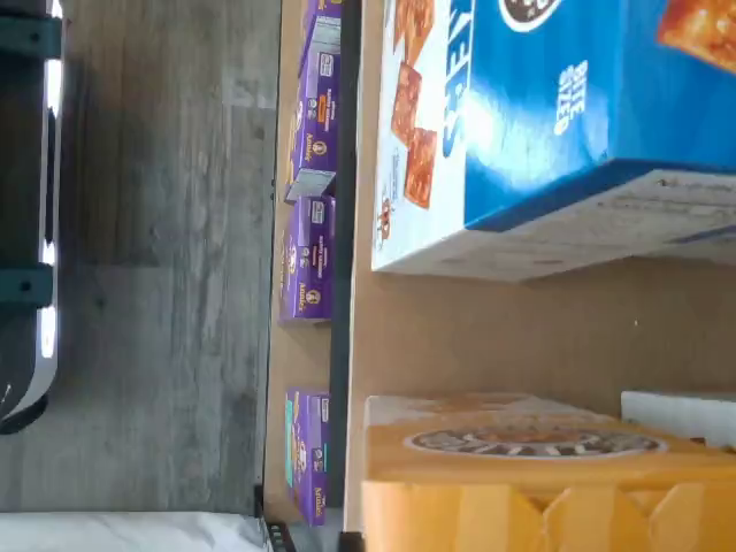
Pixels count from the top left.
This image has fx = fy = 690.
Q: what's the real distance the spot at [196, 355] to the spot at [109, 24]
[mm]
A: 501 mm
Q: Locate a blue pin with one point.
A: No blue pin visible
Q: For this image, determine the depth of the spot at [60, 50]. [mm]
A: 672 mm
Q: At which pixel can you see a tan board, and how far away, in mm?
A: [483, 334], 337 mm
